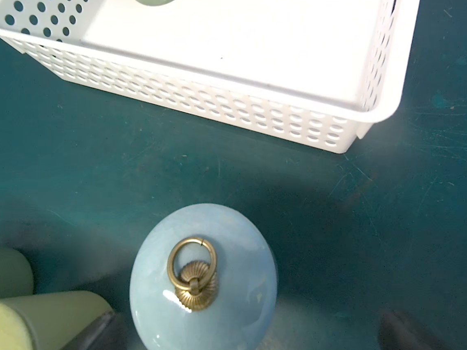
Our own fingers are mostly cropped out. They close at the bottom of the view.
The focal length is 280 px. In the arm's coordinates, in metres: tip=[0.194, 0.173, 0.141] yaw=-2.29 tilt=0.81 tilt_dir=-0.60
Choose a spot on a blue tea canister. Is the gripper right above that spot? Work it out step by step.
Blue tea canister: at (205, 271)
Spot straight below the gripper: (261, 316)
Gap right in the image ≈ -0.027 m
Gap up in the image ≈ 0.020 m
Image right, in the arm's axes = (cos(yaw), sin(yaw)) = (cos(-2.29), sin(-2.29)) = (-0.659, -0.752)
Image up, in the arm's axes = (-sin(yaw), cos(yaw)) = (0.752, -0.659)
Move = gap right × image right + gap up × image up = -0.027 × (-0.659, -0.752) + 0.020 × (0.752, -0.659) = (0.033, 0.007) m
Target = tip + move = (0.194, 0.173) + (0.033, 0.007) = (0.227, 0.180) m
Length of the move = √(0.033² + 0.007²) = 0.034 m
Lined up (within 0.02 m)? 0.034 ≥ 0.02, so no
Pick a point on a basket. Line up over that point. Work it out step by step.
Basket: at (278, 56)
Spot straight below the gripper: (261, 316)
Gap right in the image ≈ 0.013 m
Gap up in the image ≈ 0.222 m
Image right, in the arm's axes = (cos(yaw), sin(yaw)) = (cos(-2.29), sin(-2.29)) = (-0.659, -0.752)
Image up, in the arm's axes = (-sin(yaw), cos(yaw)) = (0.752, -0.659)
Move = gap right × image right + gap up × image up = 0.013 × (-0.659, -0.752) + 0.222 × (0.752, -0.659) = (0.158, -0.156) m
Target = tip + move = (0.194, 0.173) + (0.158, -0.156) = (0.352, 0.017) m
Length of the move = √(0.158² + (-0.156)²) = 0.222 m
Lined up to begin with (within 0.02 m)? 0.222 ≥ 0.02, so no
